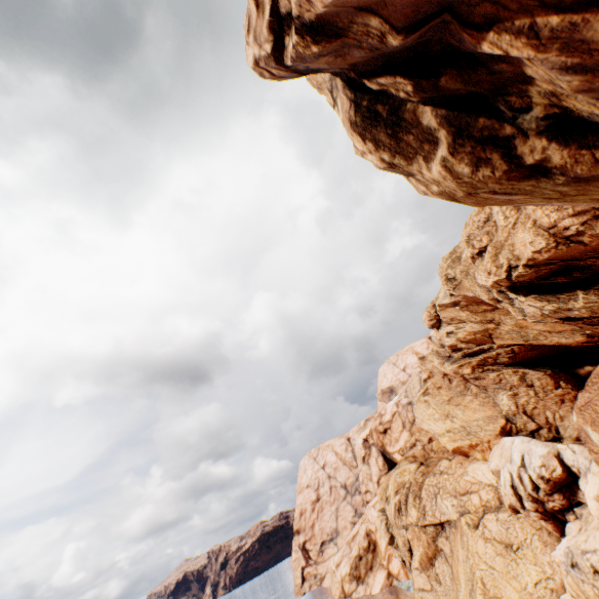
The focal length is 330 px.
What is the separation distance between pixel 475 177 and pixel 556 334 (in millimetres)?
32447

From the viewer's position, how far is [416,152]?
7.92 m

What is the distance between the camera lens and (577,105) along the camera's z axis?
5.23 metres

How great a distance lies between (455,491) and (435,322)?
24.7m

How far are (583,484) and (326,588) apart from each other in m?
66.1

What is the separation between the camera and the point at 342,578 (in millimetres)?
64349

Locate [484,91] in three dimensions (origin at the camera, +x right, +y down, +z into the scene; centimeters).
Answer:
(339, -381, 604)

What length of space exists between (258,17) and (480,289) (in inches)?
1175

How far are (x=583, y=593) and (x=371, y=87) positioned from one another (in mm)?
41302

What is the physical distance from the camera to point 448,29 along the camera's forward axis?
4914mm

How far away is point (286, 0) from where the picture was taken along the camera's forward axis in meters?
6.06

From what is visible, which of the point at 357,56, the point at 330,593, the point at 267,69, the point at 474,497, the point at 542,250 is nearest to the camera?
the point at 357,56

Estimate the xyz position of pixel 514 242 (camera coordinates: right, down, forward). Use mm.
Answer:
(14096, -3746, 21729)

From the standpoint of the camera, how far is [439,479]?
50.5 meters

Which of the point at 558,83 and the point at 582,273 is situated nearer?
the point at 558,83

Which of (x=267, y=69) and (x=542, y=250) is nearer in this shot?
(x=267, y=69)

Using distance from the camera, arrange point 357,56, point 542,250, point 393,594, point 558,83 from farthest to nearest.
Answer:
point 393,594, point 542,250, point 357,56, point 558,83

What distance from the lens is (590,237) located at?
17.4 m

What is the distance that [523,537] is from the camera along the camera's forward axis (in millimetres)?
37930

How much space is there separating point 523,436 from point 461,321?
54.9 ft

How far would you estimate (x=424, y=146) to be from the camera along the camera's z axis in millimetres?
7765

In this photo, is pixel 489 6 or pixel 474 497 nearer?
pixel 489 6

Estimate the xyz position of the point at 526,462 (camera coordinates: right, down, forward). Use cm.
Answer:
(2466, 1763, 3613)
